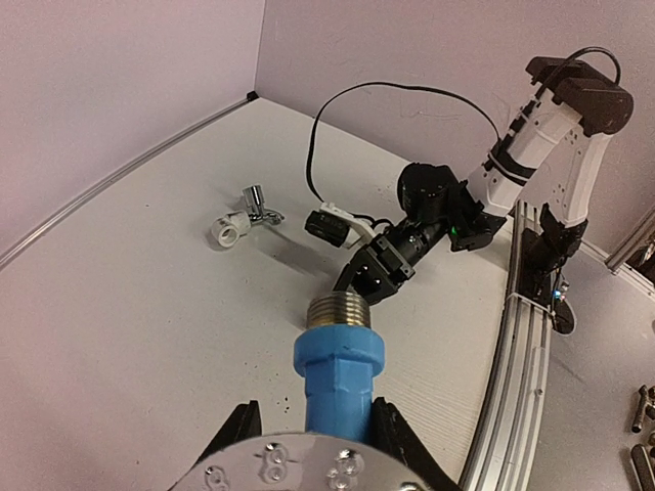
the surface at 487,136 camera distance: 676 mm
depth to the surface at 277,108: 833 mm
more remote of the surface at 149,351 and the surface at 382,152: The surface at 382,152
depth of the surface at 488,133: 671 mm
